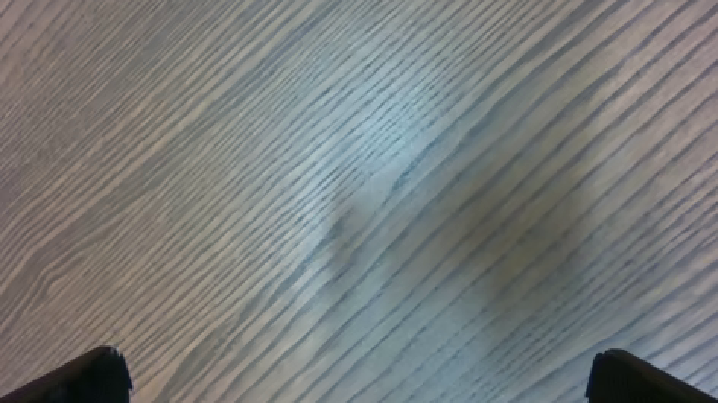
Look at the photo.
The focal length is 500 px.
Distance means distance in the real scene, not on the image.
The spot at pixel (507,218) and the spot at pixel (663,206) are 71mm apart.
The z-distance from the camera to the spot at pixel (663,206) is 227mm.
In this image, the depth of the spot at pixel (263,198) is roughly 259mm.
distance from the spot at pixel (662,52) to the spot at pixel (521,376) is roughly 166mm
